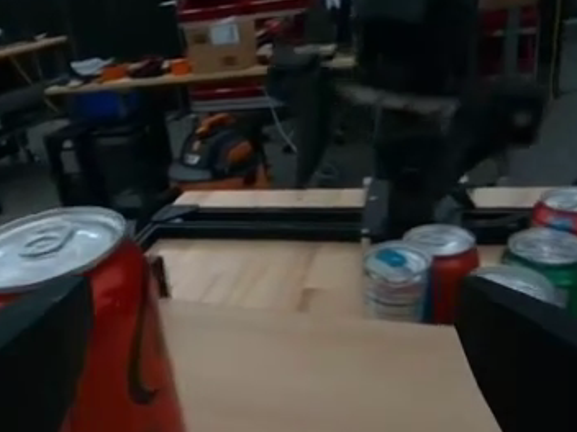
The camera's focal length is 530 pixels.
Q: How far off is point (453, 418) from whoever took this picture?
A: Estimated at 257 millimetres.
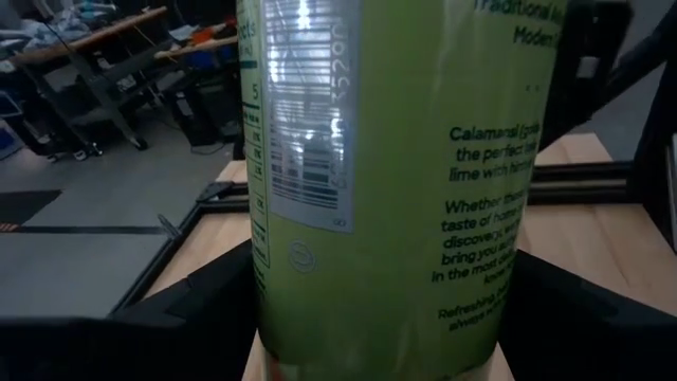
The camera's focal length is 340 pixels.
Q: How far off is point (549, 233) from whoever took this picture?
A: Estimated at 463 millimetres.
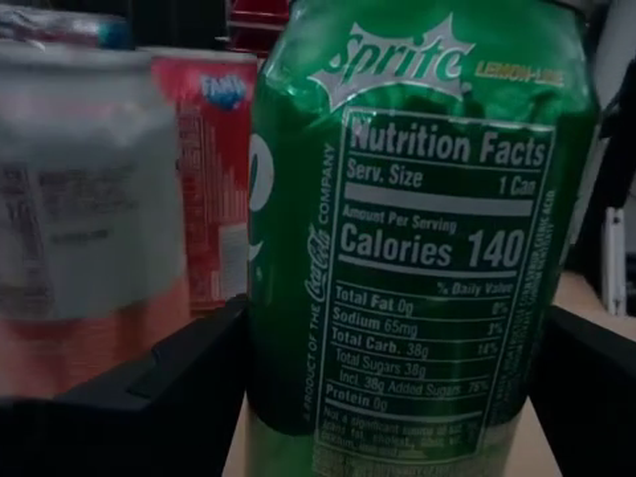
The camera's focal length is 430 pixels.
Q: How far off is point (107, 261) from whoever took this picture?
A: Estimated at 120 millimetres.
